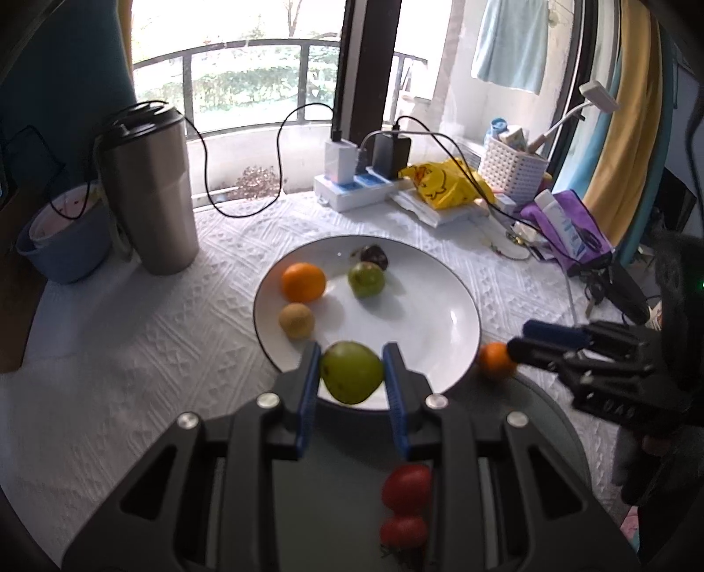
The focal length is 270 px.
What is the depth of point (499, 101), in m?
1.309
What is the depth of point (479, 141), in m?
1.820
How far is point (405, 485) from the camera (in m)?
0.114
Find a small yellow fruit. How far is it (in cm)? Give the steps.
Position in the image: (297, 320)
Opposite edges: (296, 302), (296, 339)
Size in the image = 339 - 302 = 37 px
True size ~ 2.7 cm
Depth = focal length * true size / size in the image = 270 * 2.7 / 37 = 19.7 cm
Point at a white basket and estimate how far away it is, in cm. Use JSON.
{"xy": [514, 173], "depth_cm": 35.6}
